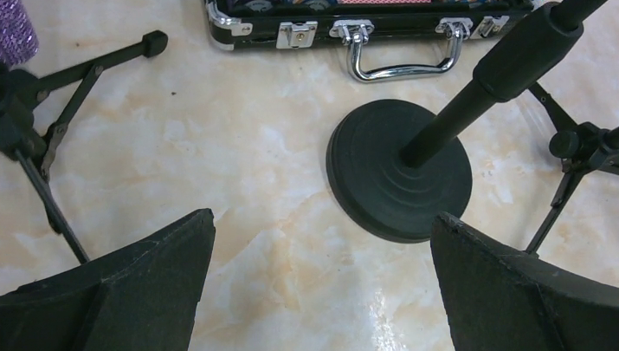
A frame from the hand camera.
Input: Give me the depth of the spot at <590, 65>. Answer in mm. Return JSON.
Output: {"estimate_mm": 381}
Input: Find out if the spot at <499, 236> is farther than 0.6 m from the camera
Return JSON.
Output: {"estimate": false}
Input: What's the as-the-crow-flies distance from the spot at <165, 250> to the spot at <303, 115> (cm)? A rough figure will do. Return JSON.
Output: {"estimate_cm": 19}
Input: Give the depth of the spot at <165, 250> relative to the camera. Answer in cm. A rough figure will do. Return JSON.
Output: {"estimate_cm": 11}
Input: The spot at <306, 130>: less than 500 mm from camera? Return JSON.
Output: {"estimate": true}
